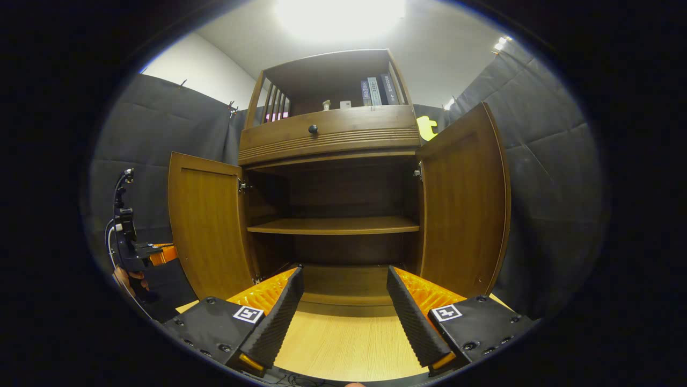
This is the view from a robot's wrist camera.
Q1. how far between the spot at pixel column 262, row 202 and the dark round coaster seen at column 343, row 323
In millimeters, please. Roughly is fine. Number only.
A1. not in this picture

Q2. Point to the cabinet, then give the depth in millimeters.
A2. column 330, row 137, 445 millimeters

